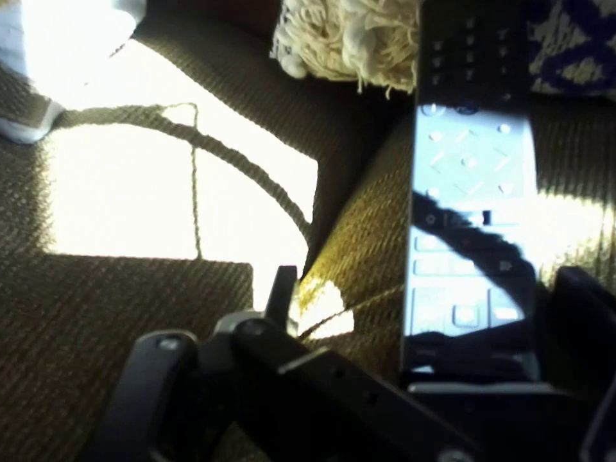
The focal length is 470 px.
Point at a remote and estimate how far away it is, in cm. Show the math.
Position in the image: (472, 278)
Edge pixels: (411, 191), (536, 190)
Span in pixels = √((536 - 411)² + (191 - 190)²) = 125 px
Physical span ≈ 4.4 cm
Depth = focal length · physical span / span in pixels = 470 · 4.4 / 125 = 16.5 cm
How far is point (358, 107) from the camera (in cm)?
31.1
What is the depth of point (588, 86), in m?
0.225
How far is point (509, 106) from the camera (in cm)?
18.1
